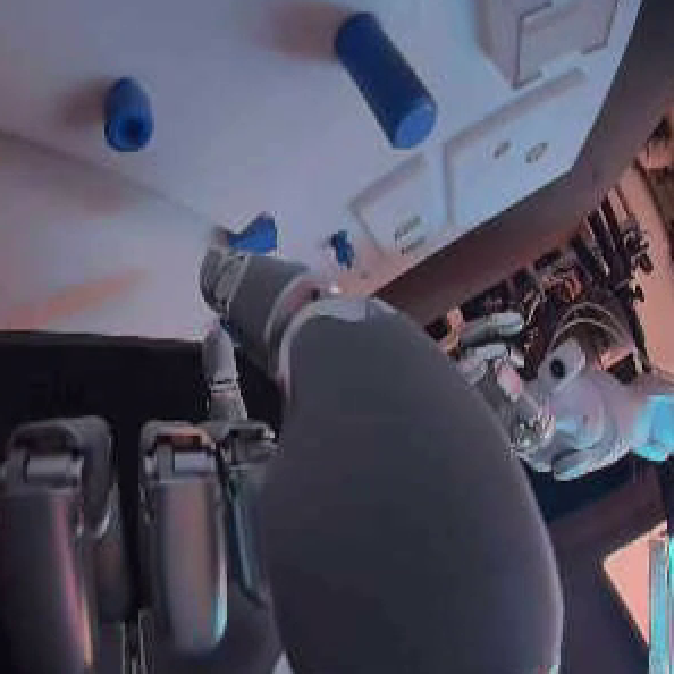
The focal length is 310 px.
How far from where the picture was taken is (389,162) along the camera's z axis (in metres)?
0.177

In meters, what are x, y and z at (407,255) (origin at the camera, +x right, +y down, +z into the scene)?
(0.070, -0.066, 0.303)

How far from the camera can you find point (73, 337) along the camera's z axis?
15.3 cm

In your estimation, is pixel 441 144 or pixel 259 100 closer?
pixel 259 100

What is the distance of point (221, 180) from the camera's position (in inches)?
5.04

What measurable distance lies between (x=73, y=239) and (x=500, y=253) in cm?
54.4

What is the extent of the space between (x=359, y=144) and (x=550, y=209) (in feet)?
1.276

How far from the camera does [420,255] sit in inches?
12.92

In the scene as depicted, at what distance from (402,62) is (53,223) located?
139mm

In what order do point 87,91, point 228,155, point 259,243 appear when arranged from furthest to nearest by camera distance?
1. point 259,243
2. point 228,155
3. point 87,91

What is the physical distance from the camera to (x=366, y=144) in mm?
156

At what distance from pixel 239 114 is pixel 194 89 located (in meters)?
0.022

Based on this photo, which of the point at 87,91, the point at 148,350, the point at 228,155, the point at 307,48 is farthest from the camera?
the point at 148,350

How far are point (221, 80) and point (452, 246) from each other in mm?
325

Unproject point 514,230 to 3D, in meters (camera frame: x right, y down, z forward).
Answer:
(0.258, -0.129, 0.406)

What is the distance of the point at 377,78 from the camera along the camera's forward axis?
3.18 inches

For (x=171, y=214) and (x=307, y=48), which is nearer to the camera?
(x=307, y=48)

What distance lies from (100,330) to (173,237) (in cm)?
8.5

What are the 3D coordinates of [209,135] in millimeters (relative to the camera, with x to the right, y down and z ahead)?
(-47, -65, 105)

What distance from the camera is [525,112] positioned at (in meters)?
0.165

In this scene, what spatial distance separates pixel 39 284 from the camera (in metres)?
0.107

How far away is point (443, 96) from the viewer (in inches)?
5.71

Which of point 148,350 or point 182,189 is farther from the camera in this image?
point 148,350
